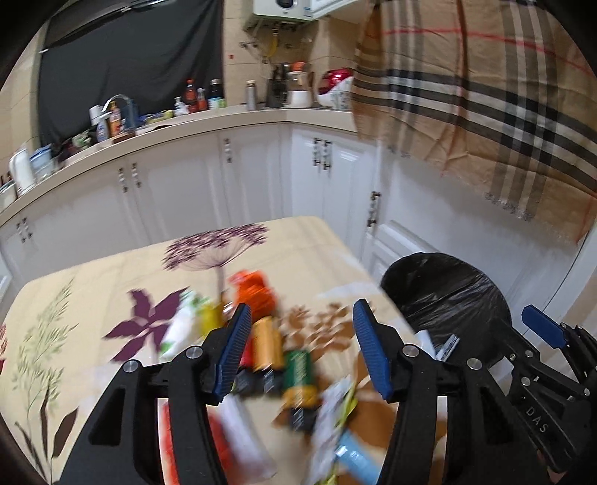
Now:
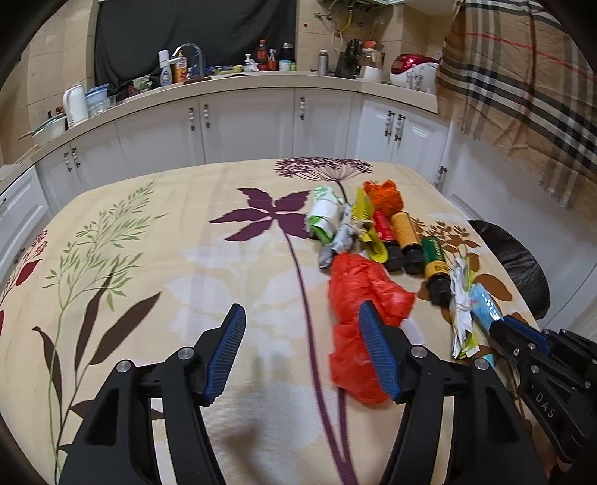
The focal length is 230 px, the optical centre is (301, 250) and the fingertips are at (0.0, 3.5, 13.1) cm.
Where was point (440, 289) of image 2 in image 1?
[296, 423]
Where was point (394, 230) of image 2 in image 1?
[251, 346]
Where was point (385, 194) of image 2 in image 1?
[247, 296]
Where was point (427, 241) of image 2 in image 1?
[288, 359]
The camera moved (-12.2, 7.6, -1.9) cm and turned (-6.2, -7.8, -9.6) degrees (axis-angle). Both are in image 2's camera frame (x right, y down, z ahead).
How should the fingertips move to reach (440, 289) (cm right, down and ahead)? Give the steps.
Same point in image 1: (296, 423)
Lens distortion: too large to triangulate
Depth ≈ 16.4 cm
Right of the camera ≈ 11.5 cm
Down from the camera ≈ 3.3 cm
Offset = (right, down, depth) − fingertips = (11.5, 3.3, 16.4) − (0.0, 3.5, 13.1) = (11.5, -0.2, 3.3) cm
Would closing now pinch that exact spot? no
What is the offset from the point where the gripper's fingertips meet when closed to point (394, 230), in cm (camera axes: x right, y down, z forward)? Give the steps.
Same point in image 1: (251, 346)
Lens distortion: too large to triangulate
Depth ≈ 22.1 cm
Right of the camera ≈ 9.5 cm
Down from the camera ≈ -2.1 cm
Offset = (right, down, depth) − fingertips = (9.5, -2.1, 22.1) − (0.0, 3.5, 13.1) = (9.5, -5.6, 9.0) cm
Would closing now pinch that exact spot? no
